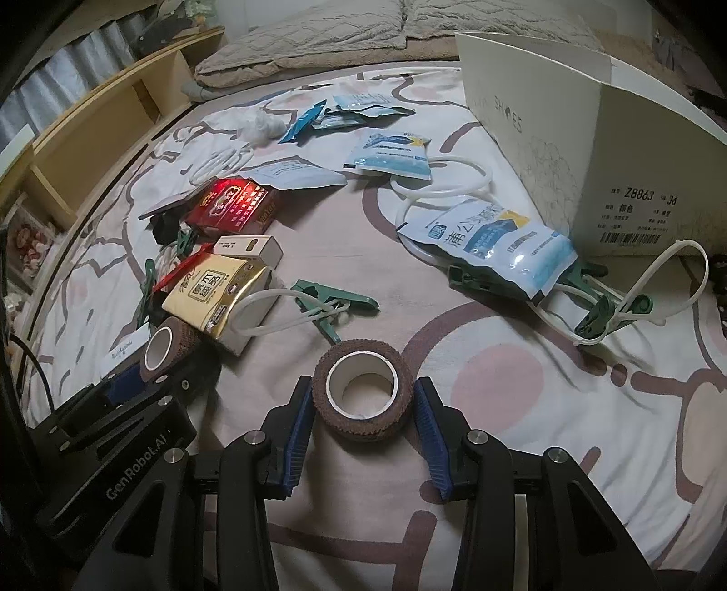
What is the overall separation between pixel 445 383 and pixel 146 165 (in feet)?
2.09

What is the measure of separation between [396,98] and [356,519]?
453 millimetres

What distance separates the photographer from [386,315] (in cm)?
14.9

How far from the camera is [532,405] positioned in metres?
0.11

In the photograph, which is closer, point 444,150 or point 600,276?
point 600,276

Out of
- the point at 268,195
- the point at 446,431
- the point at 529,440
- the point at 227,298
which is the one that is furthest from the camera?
the point at 268,195

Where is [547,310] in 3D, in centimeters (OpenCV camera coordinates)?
(9.8, -0.1, 12.9)

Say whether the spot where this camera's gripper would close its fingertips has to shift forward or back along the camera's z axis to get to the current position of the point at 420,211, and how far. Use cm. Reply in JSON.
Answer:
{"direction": "forward", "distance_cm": 5.3}

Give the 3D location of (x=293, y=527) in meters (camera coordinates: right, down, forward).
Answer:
(-0.034, 0.101, 0.101)

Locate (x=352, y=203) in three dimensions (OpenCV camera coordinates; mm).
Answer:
(-10, -83, 203)

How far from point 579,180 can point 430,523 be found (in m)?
0.18

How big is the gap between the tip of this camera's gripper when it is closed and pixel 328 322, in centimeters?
4.4

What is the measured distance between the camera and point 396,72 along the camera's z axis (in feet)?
1.10

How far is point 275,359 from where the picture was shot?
0.486 ft

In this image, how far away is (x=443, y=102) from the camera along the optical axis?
0.30 metres

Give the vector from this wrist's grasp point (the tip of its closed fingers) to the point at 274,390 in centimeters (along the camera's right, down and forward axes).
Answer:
(-4.9, 0.4, 0.9)

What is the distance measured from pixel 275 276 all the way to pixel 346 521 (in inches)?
5.52

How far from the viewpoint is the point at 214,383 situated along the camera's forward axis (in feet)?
0.48

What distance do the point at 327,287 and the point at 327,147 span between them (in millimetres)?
205

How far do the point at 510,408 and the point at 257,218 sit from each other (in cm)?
20.6

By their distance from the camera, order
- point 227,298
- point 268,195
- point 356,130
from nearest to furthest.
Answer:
point 227,298 → point 268,195 → point 356,130

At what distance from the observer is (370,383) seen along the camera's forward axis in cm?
13.1

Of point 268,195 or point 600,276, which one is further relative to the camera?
point 268,195

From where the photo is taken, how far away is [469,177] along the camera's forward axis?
19.8 centimetres

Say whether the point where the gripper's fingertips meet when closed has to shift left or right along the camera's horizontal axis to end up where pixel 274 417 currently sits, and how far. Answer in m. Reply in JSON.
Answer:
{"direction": "left", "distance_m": 0.033}

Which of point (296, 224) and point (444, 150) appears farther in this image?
point (444, 150)

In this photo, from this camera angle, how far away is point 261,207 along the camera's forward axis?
0.20 meters
